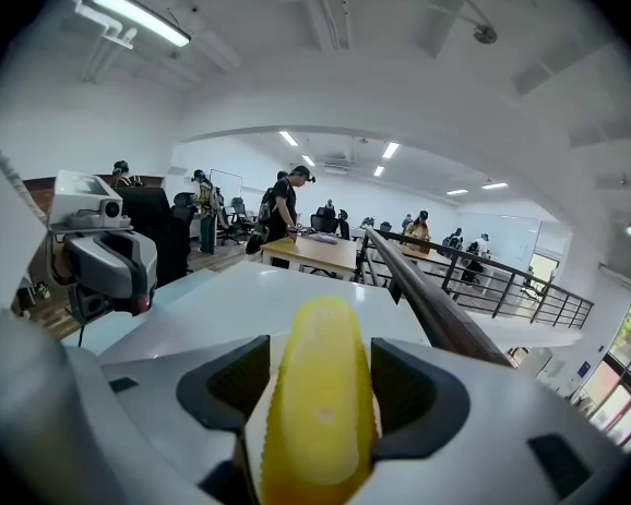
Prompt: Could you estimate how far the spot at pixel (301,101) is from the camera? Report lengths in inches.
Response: Approximately 65.0 inches.

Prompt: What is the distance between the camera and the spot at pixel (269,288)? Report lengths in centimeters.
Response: Approximately 24.9 centimeters.

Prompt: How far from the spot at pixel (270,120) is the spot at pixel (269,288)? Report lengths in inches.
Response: Approximately 95.5 inches.

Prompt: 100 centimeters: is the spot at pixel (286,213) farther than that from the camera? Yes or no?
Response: Yes.

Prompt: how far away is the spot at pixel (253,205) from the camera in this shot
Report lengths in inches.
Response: Approximately 200.8 inches.

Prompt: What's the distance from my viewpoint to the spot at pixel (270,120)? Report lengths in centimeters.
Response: Approximately 179.7 centimeters.

